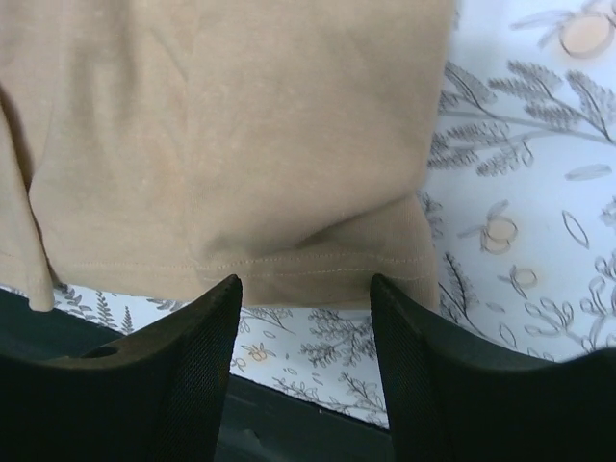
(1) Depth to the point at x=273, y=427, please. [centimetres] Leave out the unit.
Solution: 22
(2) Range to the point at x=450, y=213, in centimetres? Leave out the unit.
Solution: 13
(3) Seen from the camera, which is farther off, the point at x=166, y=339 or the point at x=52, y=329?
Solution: point at x=52, y=329
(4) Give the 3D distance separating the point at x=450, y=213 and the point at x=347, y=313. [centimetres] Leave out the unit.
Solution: 6
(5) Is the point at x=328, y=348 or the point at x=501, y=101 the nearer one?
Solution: point at x=501, y=101
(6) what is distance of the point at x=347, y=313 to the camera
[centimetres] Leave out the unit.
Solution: 17
